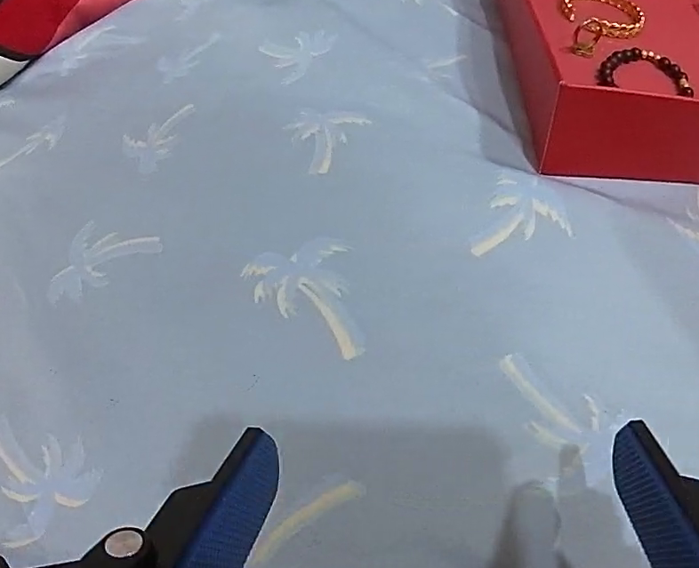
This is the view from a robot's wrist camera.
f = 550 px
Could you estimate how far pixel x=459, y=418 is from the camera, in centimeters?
15.1 centimeters, roughly.
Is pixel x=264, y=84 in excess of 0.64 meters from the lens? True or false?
false
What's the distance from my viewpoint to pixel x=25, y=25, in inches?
Depth: 12.5 inches.
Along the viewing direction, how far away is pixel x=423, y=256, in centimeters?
19.4 centimeters.
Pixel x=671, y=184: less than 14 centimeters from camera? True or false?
false
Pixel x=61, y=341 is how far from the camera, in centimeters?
I'd say 17.9 centimeters.
